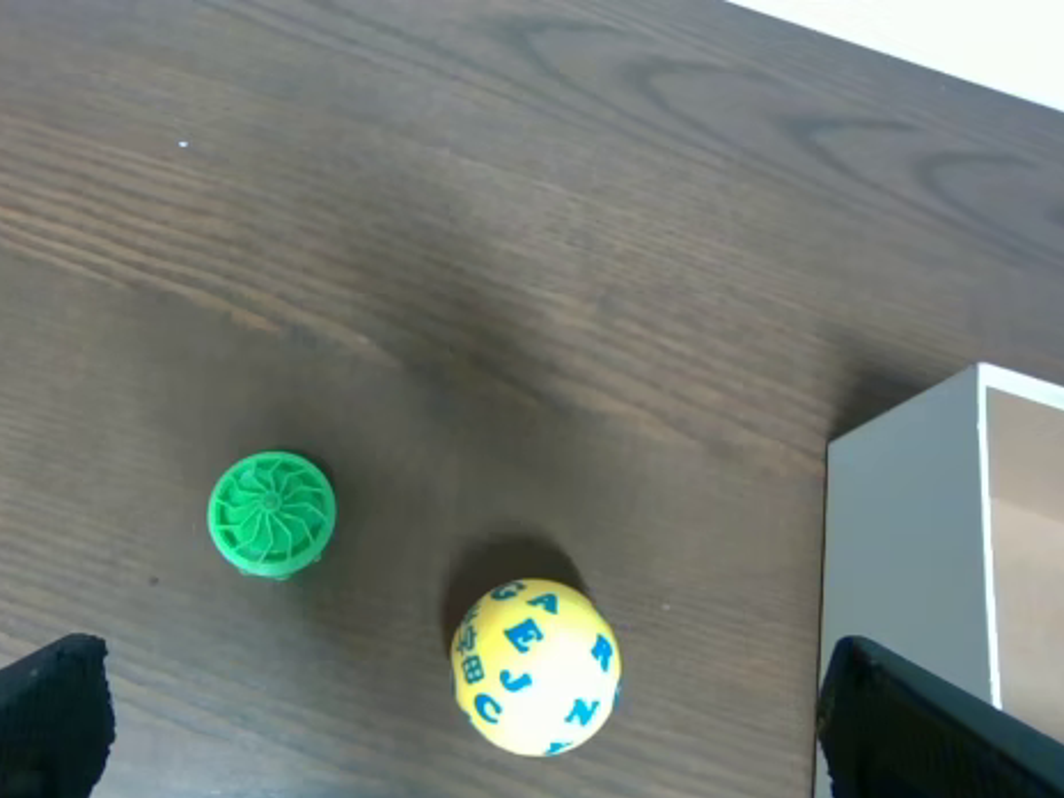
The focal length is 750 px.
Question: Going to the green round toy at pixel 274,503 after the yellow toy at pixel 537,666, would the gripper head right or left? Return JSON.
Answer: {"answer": "left"}

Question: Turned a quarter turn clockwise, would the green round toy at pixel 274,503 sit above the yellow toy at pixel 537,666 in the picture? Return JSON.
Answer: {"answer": "yes"}

